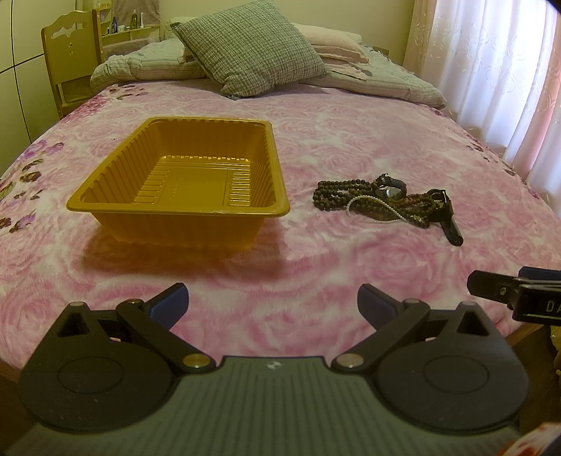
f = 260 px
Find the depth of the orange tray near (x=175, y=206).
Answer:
21.0 cm
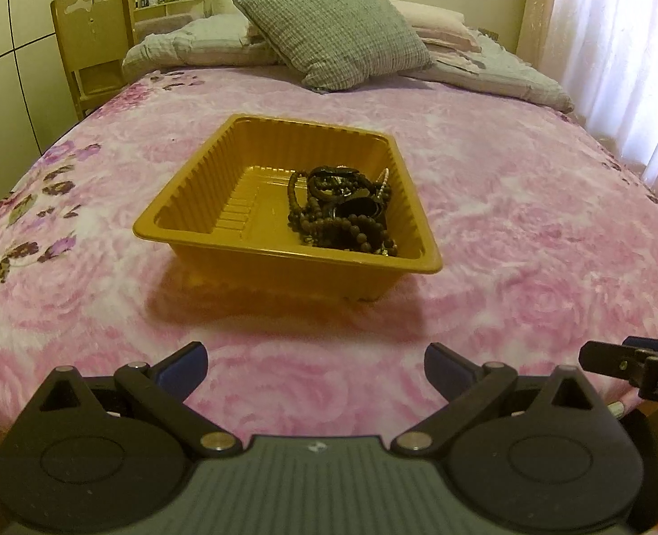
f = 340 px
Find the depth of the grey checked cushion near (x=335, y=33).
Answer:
65.7 cm
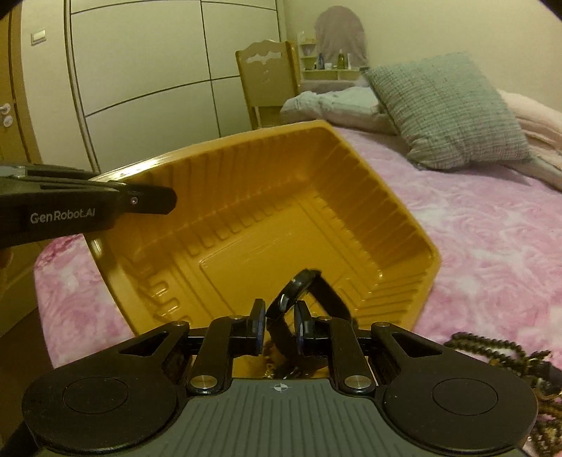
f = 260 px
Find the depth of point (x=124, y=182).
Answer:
14.0 cm
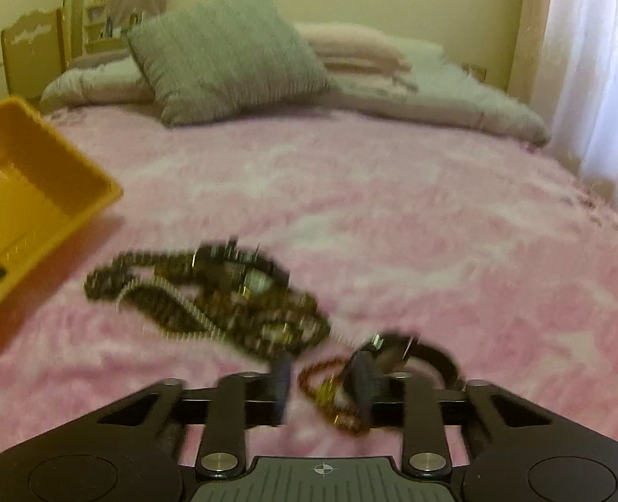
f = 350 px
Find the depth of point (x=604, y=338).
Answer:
23.1 cm
